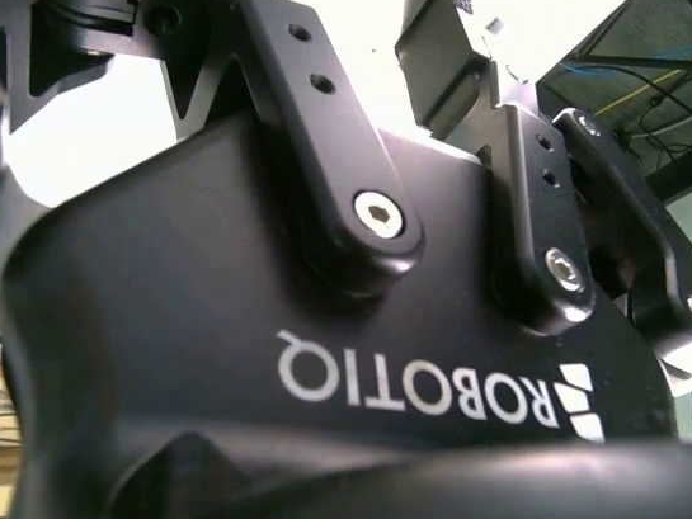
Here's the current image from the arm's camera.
Q1. How far back from the lens is the spot at pixel (542, 331) in centimeters? Round it. Leave out the unit.
A1. 9

Q2. Are the camera and the spot at pixel (596, 215) separated by more than 28 centimeters? Answer yes or no.
A2. no

Q3. What depth does the camera see the spot at pixel (579, 229) at in centimeters? Round it. Leave out the unit.
A3. 10

Q4. Camera distance of the spot at pixel (6, 27) in centimeters? Round it. Leave out the unit.
A4. 10

Q5. I need to know: is the spot at pixel (570, 394) over 3 centimeters from the camera? Answer yes or no.
A5. yes

Q6. What's the distance to the spot at pixel (410, 368) from the camera position in centimeters? Round it. Leave out the unit.
A6. 7

